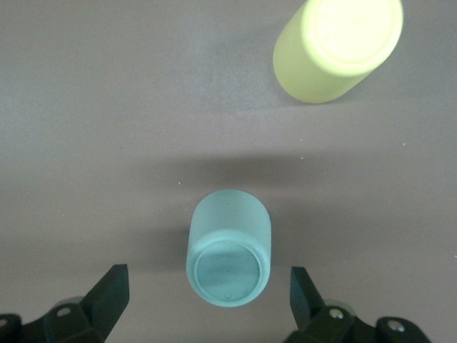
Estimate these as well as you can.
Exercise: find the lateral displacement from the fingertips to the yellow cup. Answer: right by 7.1 cm
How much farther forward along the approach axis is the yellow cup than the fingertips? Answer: 0.7 cm
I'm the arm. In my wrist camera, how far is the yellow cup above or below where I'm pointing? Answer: up by 13.5 cm
